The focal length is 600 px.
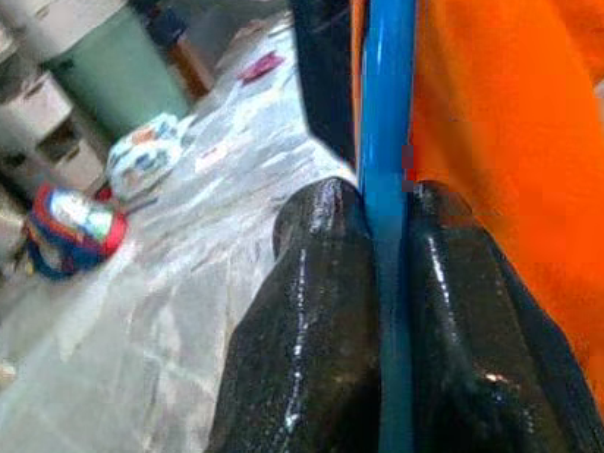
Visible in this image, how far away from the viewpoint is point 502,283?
0.068 m

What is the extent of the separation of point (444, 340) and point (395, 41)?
0.053 meters

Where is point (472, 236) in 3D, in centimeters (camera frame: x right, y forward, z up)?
(2.2, 7.6, -0.1)

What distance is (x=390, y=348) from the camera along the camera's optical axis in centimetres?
7.6

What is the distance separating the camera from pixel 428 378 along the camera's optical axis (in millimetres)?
66

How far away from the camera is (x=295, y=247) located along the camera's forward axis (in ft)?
0.256

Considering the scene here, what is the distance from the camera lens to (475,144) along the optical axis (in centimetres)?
12.2

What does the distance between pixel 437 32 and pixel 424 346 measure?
7.5 cm

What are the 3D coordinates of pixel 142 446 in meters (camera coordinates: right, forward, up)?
(-0.305, 1.193, -0.423)

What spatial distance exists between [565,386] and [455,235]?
2.3 centimetres

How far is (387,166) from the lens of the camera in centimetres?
9.3

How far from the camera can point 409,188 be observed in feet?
0.307

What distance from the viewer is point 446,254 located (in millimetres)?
73

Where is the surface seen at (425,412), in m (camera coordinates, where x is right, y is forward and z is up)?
(0.014, 0.067, -0.021)

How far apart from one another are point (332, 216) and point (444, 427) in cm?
3.2

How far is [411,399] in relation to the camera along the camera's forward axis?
73 mm
